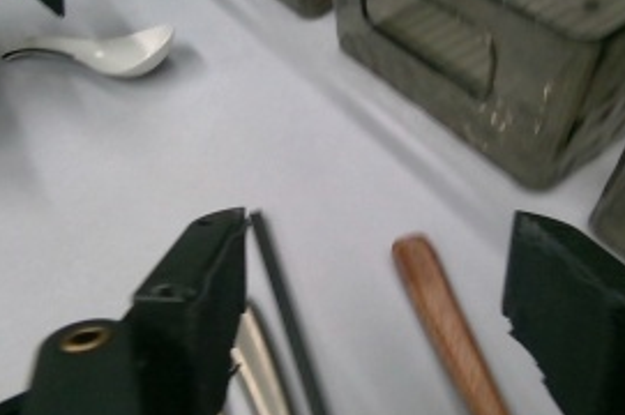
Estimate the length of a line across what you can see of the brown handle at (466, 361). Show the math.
Actual size ~ 1.2 cm
Edges: (448, 370), (481, 355)
Apparent size = sqrt((481 - 448)**2 + (370 - 355)**2) = 36 px
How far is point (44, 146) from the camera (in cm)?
27.3
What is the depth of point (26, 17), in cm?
36.2
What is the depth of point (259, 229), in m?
0.217
